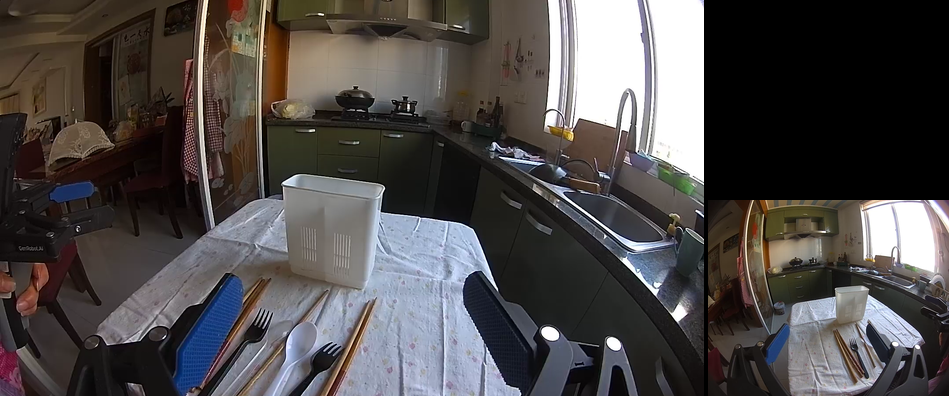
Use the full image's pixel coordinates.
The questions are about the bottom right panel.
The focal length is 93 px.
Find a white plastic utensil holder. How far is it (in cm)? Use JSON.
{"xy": [852, 304], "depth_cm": 38.6}
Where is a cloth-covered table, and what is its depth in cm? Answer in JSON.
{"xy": [816, 351], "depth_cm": 29.4}
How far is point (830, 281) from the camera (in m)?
1.941
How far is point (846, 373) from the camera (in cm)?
20.7
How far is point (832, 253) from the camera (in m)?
2.402
